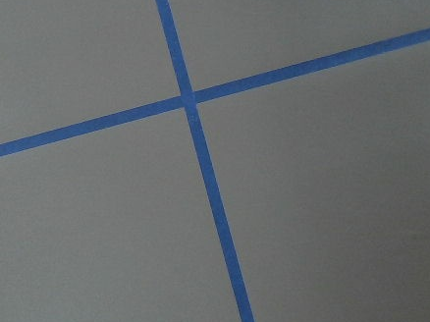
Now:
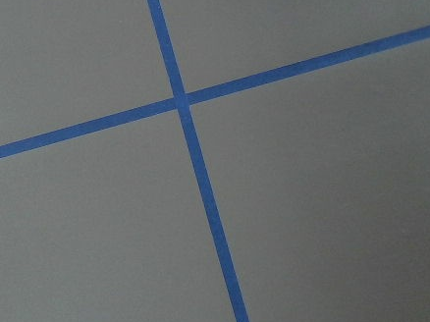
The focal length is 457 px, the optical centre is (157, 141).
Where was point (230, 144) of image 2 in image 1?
[237, 144]
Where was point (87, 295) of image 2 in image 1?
[91, 295]
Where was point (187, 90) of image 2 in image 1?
[194, 89]
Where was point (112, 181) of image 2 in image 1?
[117, 179]
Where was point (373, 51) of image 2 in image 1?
[383, 51]
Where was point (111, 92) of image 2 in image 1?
[117, 90]
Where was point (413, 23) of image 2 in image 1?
[424, 22]
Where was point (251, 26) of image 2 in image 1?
[260, 24]
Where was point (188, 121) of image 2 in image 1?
[194, 119]
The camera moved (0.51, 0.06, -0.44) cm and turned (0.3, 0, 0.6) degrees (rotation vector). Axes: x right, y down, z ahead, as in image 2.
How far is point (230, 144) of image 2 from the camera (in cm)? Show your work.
Match in image 1: (237, 144)
Lens distortion: small
With the camera's turn undone = (237, 144) rotated by (-0.3, 0, -0.6) degrees = (237, 146)
Parallax in x = 237 - 230 = 7 px, too small to triangulate
Depth ~ 37.4 cm
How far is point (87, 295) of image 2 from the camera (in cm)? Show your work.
Match in image 1: (91, 295)
Lens distortion: small
With the camera's turn undone = (91, 295) rotated by (-0.3, 0, -0.6) degrees = (93, 298)
Parallax in x = 93 - 87 = 6 px, too small to triangulate
Depth ~ 37.6 cm
